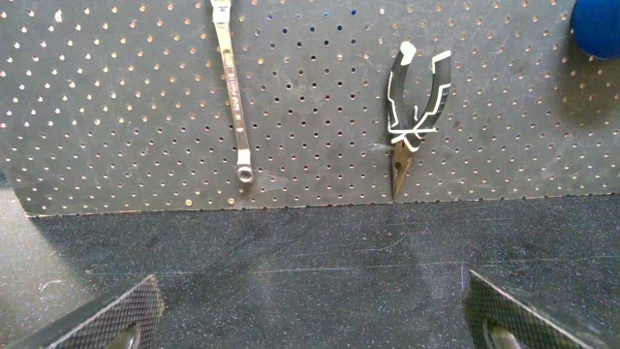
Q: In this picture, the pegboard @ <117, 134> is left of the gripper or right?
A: Left.
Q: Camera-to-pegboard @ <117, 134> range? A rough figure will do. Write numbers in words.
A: Three hundred forty millimetres.
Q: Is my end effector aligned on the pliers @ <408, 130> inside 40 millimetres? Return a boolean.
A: False
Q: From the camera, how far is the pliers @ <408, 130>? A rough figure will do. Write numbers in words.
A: Three hundred three millimetres.
